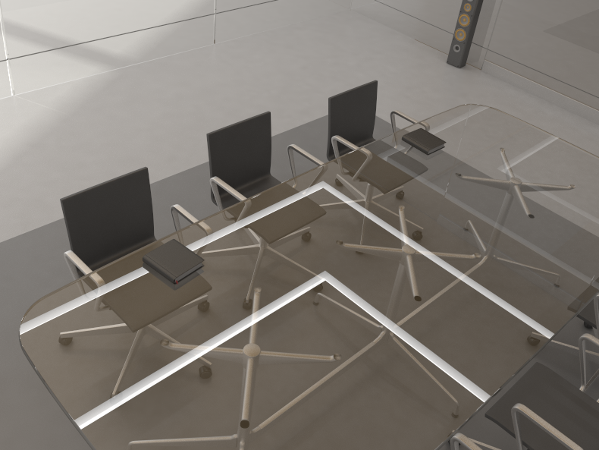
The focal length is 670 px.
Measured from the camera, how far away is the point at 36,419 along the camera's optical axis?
2.89 metres

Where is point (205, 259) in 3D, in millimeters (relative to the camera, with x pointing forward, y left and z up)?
(2718, 377, -140)

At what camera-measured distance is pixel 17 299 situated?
341 centimetres

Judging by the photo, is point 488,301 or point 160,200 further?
point 160,200

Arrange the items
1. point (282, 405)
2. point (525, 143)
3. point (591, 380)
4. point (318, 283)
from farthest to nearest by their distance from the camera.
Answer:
point (525, 143) > point (591, 380) > point (318, 283) > point (282, 405)

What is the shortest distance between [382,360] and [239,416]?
56 cm

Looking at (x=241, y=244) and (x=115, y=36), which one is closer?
(x=241, y=244)

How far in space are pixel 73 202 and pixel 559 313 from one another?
2045 mm

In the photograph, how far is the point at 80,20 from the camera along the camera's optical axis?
504 cm

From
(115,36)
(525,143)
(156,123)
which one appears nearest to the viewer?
(525,143)

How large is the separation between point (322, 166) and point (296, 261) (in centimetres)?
74

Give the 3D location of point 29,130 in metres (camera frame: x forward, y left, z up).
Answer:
(4.64, 1.86, 0.65)

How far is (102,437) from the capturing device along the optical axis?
6.73ft

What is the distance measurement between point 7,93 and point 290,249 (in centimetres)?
317

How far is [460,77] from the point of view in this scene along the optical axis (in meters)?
6.14

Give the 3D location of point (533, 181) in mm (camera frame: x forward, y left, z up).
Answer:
(3465, -1213, 224)

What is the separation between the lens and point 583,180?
3.53 m

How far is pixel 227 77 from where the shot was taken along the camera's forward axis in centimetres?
560

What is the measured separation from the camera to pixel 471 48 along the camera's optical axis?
630 cm

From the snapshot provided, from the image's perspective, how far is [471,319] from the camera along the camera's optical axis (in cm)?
262

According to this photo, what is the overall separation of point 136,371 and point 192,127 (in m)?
2.93

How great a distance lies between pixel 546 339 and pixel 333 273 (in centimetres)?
86

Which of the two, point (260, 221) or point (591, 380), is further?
point (591, 380)
